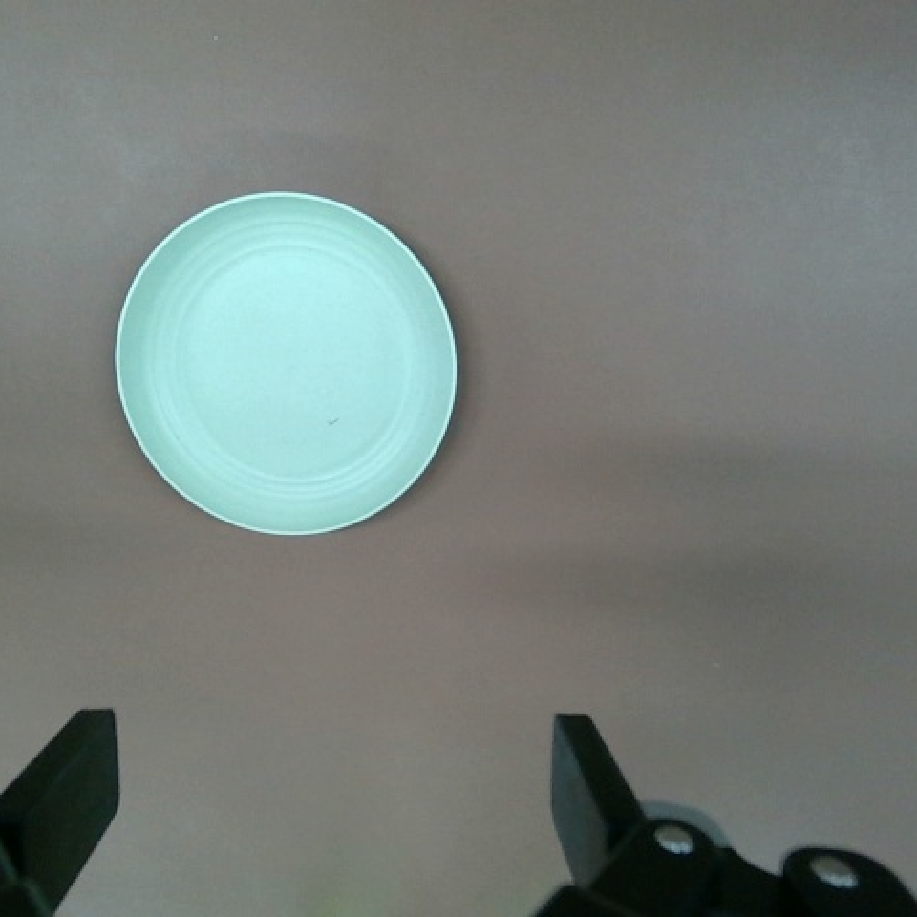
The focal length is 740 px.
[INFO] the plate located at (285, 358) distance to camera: 505 mm.
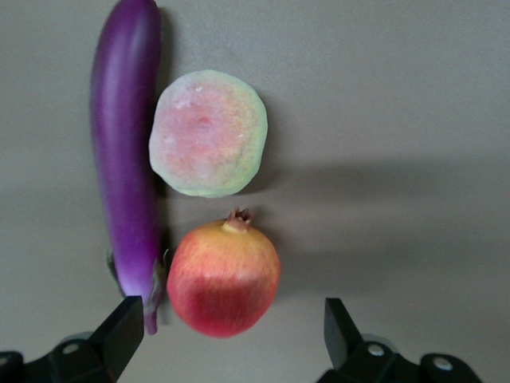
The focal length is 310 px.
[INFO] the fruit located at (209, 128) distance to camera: 170 mm.
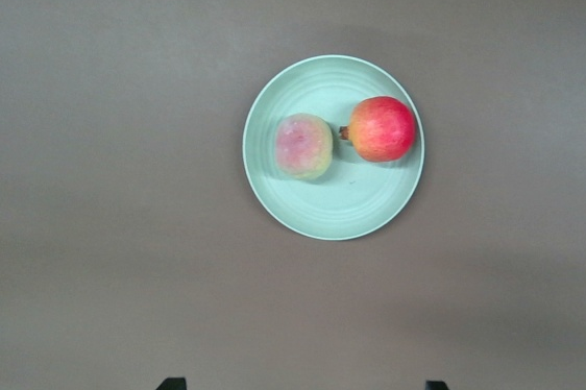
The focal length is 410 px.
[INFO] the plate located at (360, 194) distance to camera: 533 mm.
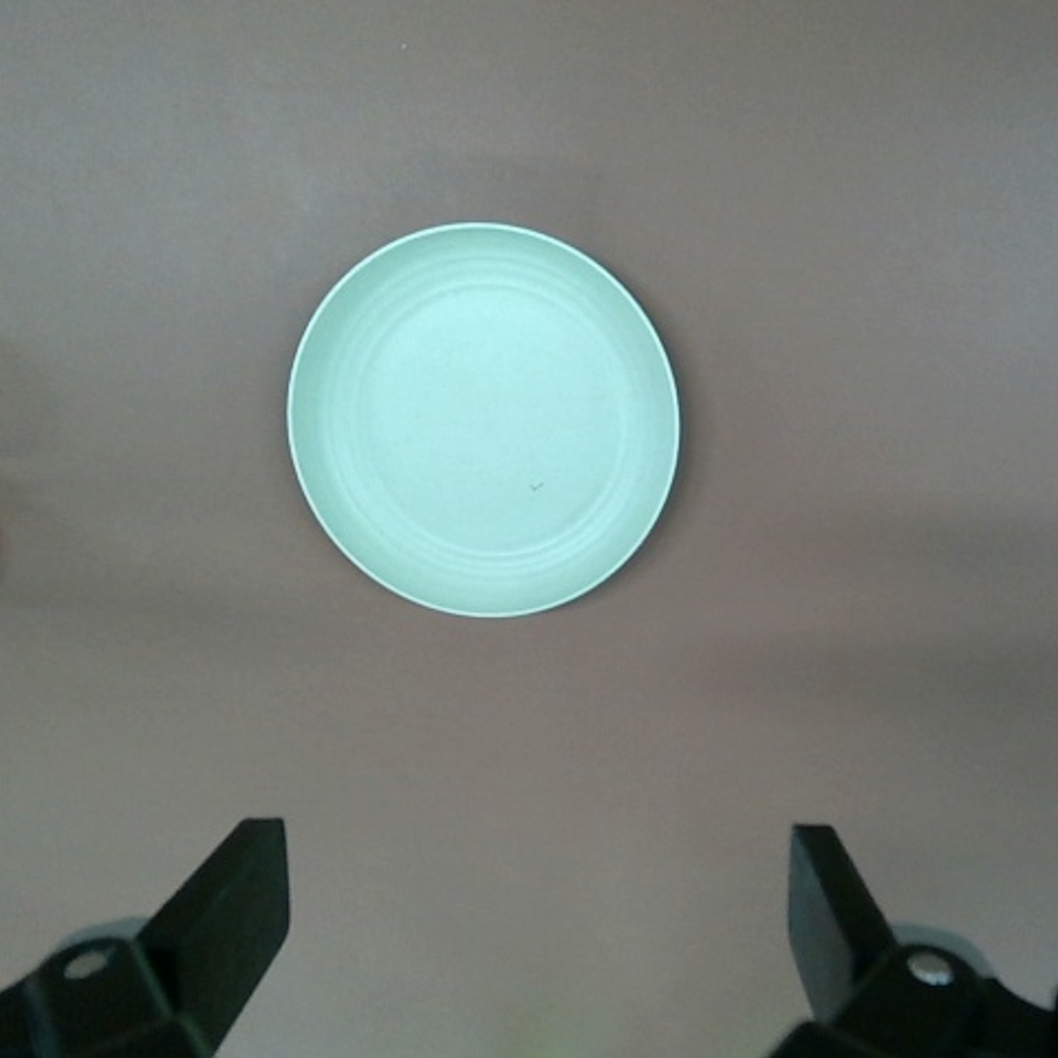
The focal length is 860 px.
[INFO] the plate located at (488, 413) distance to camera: 507 mm.
